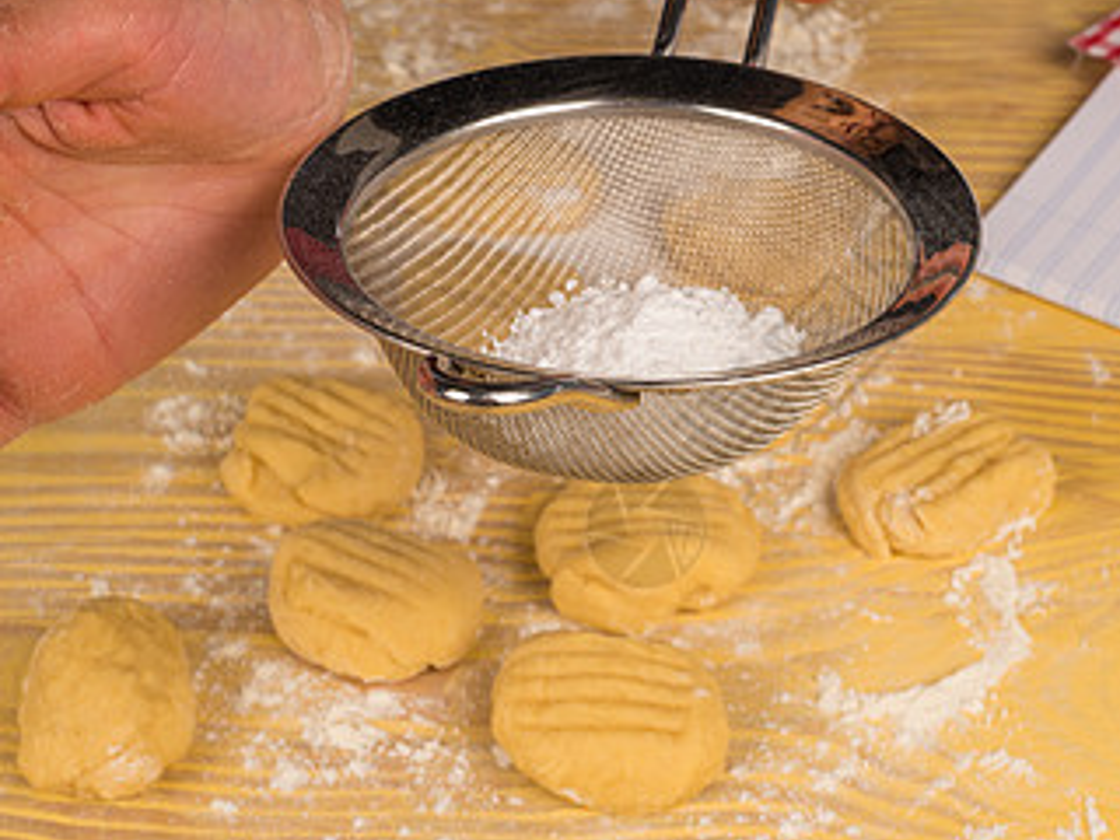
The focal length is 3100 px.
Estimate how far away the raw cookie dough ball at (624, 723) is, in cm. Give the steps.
Edge pixels: (489, 723), (729, 723)
True span ≈ 5.1 cm
Apparent span = 729 - 489 = 240 px
Depth = focal length * true span / apparent span = 3100 * 5.1 / 240 = 65.9 cm
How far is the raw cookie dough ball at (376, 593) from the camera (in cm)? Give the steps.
Edge pixels: (267, 603), (487, 603)
True span ≈ 4.9 cm
Apparent span = 487 - 267 = 220 px
Depth = focal length * true span / apparent span = 3100 * 4.9 / 220 = 69.0 cm
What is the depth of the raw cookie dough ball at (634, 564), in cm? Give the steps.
Edge pixels: (535, 561), (762, 548)
True span ≈ 5.2 cm
Apparent span = sqrt((762 - 535)^2 + (561 - 548)^2) = 227 px
Depth = focal length * true span / apparent span = 3100 * 5.2 / 227 = 71.0 cm
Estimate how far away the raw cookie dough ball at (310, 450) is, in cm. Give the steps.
Edge pixels: (219, 464), (425, 463)
True span ≈ 4.8 cm
Apparent span = sqrt((425 - 219)^2 + (464 - 463)^2) = 206 px
Depth = focal length * true span / apparent span = 3100 * 4.8 / 206 = 72.2 cm
